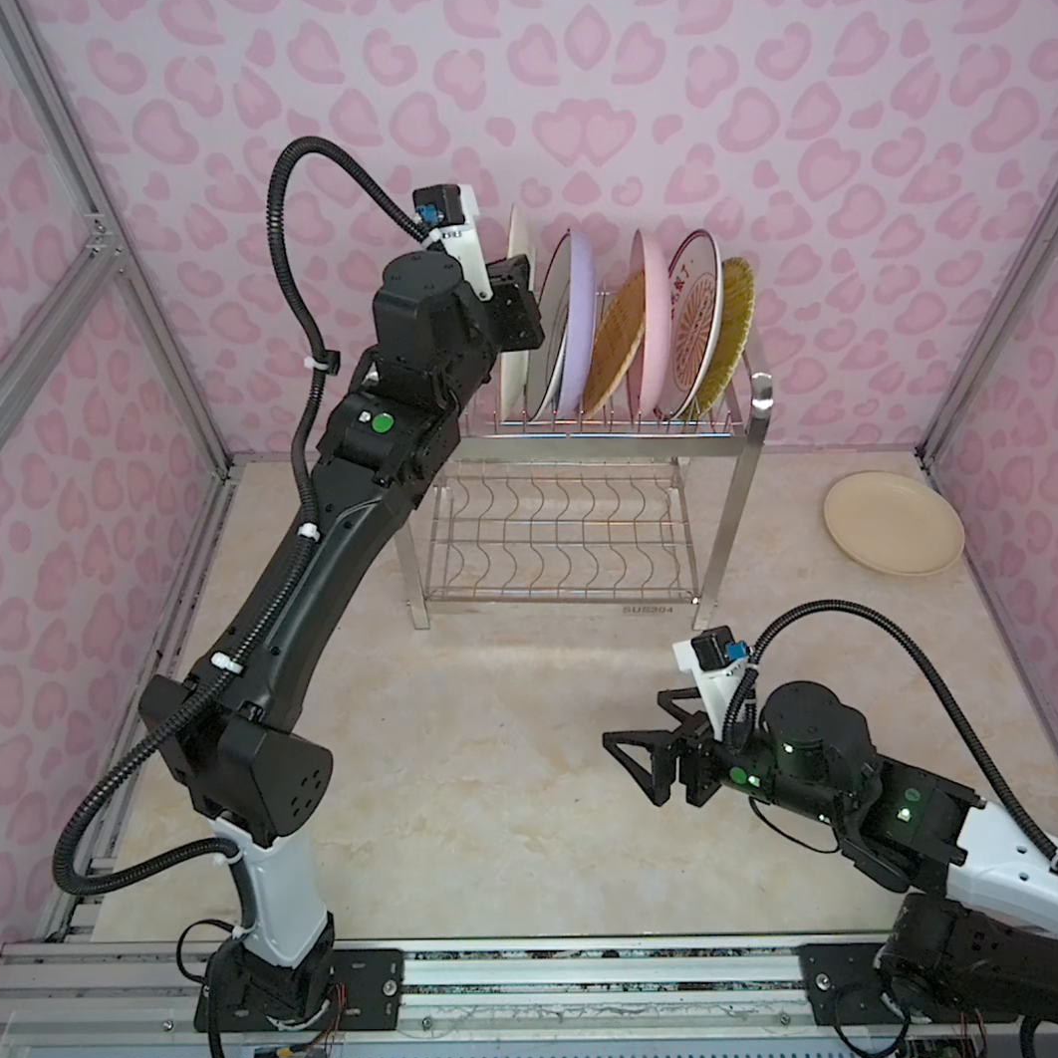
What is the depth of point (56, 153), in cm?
85.2
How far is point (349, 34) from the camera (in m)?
0.805
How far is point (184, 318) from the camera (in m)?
1.059
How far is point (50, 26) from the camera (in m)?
0.785
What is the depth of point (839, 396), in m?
1.191
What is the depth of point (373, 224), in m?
0.966
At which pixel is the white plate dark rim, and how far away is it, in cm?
(552, 398), 74.0 cm
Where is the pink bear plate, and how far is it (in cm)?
(644, 397), 74.4 cm
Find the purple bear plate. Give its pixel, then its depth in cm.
(583, 296), 69.9 cm
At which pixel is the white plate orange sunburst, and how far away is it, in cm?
(693, 282), 82.3 cm
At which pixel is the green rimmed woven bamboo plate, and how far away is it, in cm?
(739, 312), 72.6 cm
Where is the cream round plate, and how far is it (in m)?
(896, 525), 1.165 m
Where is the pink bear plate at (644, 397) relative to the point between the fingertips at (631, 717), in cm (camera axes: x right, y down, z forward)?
1.4, -31.7, 0.9
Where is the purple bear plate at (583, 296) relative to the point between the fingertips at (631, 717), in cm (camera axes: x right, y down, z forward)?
-4.9, -40.5, -3.5
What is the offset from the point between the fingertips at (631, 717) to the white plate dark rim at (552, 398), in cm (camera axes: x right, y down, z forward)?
-7.7, -31.5, 0.6
